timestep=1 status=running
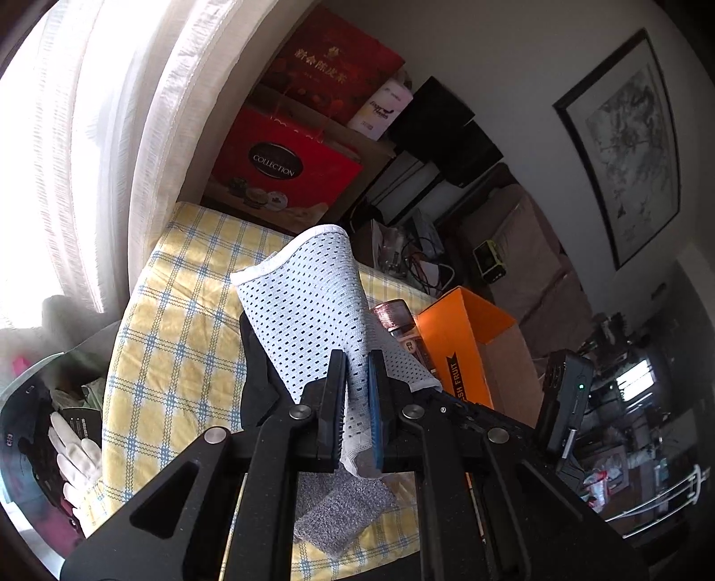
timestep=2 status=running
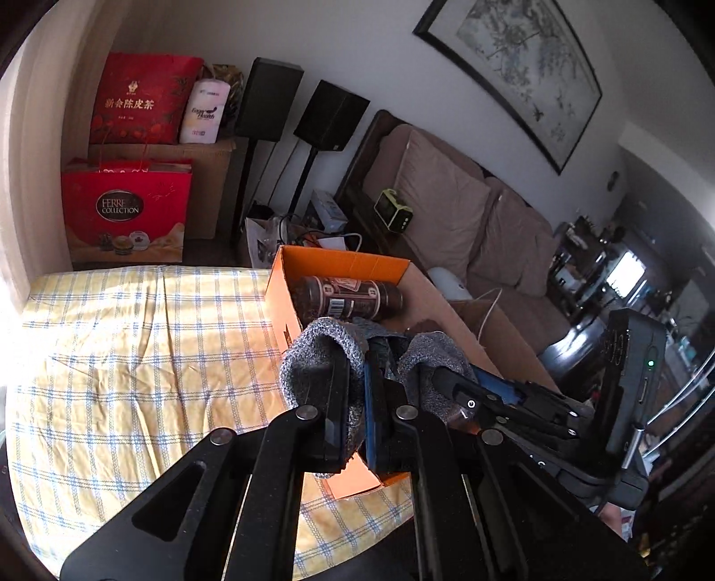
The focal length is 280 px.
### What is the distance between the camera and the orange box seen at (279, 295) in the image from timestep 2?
about 31.8 cm

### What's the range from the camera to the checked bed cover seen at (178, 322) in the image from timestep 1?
about 21.4 cm

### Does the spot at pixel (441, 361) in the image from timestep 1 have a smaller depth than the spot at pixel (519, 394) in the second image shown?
nope

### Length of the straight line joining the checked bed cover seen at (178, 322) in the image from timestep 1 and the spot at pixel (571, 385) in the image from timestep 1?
about 33.1 cm

